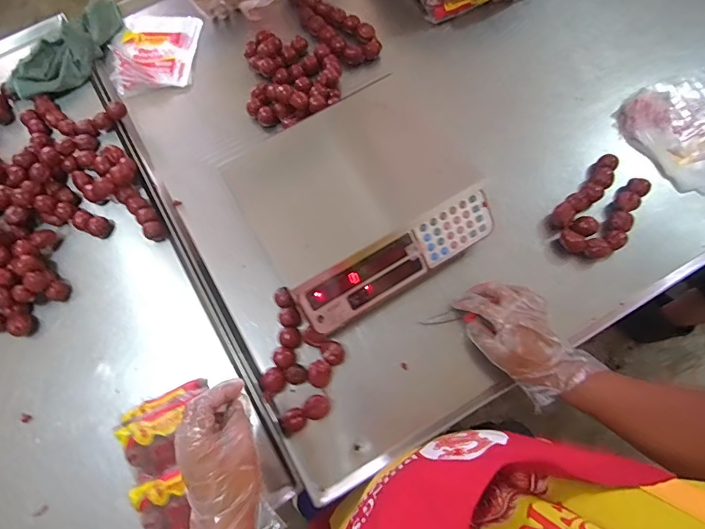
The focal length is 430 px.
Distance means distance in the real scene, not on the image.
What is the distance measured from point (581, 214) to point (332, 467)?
599 millimetres

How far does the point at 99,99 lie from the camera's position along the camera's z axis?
2.770 ft

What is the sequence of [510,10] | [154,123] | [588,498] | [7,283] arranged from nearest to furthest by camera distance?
[588,498], [7,283], [154,123], [510,10]

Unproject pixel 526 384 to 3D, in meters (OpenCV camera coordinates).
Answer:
(0.253, 0.175, 0.652)

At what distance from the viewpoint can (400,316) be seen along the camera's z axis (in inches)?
29.03

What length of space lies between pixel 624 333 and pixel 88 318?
1758 millimetres

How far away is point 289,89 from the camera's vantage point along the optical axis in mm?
793

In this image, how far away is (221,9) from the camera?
0.89 meters

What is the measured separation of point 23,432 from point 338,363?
0.51 m

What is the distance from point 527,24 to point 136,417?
3.527ft

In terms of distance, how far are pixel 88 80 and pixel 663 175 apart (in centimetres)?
114.5

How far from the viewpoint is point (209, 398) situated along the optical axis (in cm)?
47.6

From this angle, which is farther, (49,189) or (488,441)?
(49,189)

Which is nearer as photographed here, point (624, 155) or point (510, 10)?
point (624, 155)

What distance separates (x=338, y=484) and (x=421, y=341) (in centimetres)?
26.4

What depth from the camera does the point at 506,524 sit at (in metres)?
0.31

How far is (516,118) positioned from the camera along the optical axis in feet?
3.35

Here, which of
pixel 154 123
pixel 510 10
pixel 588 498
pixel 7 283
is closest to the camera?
pixel 588 498

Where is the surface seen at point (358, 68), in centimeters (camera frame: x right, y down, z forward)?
(1.1, -41.1, 90.2)

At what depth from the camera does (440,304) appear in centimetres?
74.1

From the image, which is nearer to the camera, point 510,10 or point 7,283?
point 7,283

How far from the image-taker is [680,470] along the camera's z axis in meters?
0.53

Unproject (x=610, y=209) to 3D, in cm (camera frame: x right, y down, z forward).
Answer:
(45.7, -9.7, 80.4)
